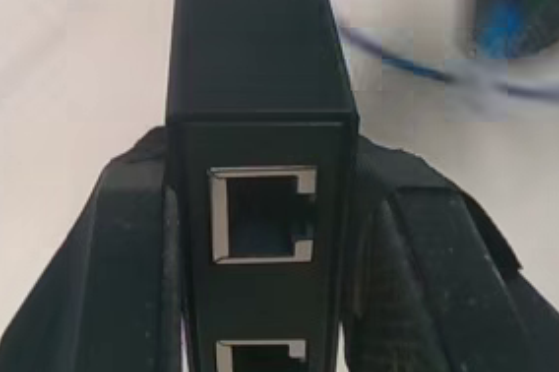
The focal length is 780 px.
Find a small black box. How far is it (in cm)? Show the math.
Location: (260, 101)
Opposite edges: (168, 179), (351, 179)
Size in pixels = 351 - 168 = 183 px
True size ≈ 1.9 cm
Distance from the camera = focal length × true size / size in pixels = 780 × 1.9 / 183 = 8.1 cm
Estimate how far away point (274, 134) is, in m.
0.080
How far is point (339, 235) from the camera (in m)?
0.086
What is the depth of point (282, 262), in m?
0.088
